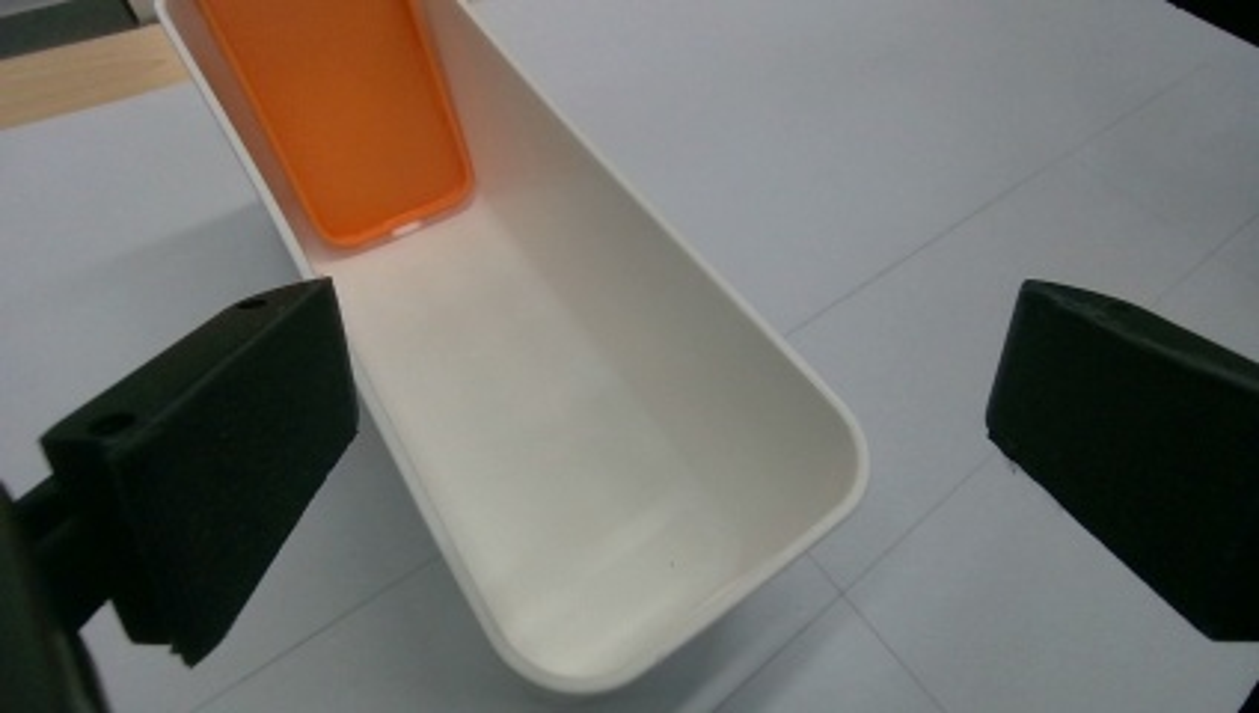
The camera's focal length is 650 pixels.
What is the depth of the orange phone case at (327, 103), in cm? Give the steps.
Physical size ≈ 7.4 cm
Edge pixels: (266, 130), (435, 57)
Size in pixels = √((435 − 266)² + (130 − 57)²) = 184 px
Depth = focal length × physical size ÷ size in pixels = 650 × 7.4 ÷ 184 = 26.1 cm
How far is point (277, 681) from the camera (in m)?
0.193
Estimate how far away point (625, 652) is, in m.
0.205
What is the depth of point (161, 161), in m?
0.306
